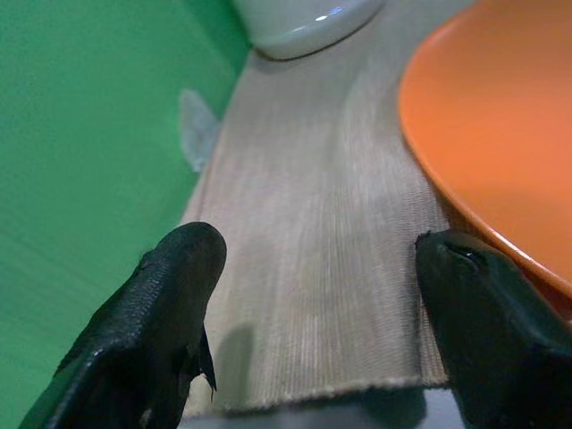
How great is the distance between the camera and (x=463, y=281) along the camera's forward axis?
7.5 cm

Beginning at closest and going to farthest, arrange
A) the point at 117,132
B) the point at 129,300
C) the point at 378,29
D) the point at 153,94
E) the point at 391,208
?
the point at 129,300 < the point at 391,208 < the point at 117,132 < the point at 153,94 < the point at 378,29

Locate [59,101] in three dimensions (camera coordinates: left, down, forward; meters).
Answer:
(0.100, -0.049, 0.158)

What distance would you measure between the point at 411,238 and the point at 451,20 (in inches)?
4.70

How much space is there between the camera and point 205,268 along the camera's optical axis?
0.290 feet

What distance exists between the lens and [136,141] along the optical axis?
7.35 inches

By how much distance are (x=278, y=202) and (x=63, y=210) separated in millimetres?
91

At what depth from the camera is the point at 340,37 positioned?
0.249 metres

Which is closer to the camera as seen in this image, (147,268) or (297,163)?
(147,268)

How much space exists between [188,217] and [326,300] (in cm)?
10.4

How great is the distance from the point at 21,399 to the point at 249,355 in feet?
0.274

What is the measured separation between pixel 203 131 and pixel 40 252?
0.116m

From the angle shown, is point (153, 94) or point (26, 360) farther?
point (153, 94)

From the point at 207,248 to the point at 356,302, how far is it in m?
0.048

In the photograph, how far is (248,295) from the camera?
141 millimetres

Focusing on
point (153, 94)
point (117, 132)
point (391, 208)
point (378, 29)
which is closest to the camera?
point (391, 208)

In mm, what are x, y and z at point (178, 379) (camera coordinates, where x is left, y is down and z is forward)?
(22, 33, 72)

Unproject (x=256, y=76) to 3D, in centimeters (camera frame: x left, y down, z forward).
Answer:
(2.4, -10.0, 26.6)

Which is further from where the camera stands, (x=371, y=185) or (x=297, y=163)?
(x=297, y=163)

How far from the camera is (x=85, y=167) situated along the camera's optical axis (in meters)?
0.162

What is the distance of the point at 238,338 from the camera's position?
0.423 feet

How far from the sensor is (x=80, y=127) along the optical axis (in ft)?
0.537

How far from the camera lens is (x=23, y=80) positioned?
0.147 meters
